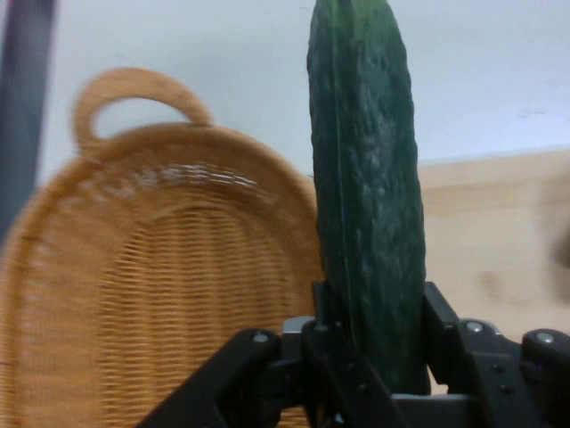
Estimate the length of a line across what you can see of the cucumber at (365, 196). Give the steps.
Physical size ≈ 3.0 cm
Edge pixels: (317, 200), (419, 193)
Size in the image = sqrt((419 - 317)^2 + (200 - 193)^2) = 102 px
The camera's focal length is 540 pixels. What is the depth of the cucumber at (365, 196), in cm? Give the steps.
Depth = focal length * physical size / size in the image = 540 * 3.0 / 102 = 15.9 cm
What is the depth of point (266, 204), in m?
0.441
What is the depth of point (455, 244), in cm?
42.3
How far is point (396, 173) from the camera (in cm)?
15.3
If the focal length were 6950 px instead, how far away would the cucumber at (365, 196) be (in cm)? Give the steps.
Depth = focal length * physical size / size in the image = 6950 * 3.0 / 102 = 204.4 cm
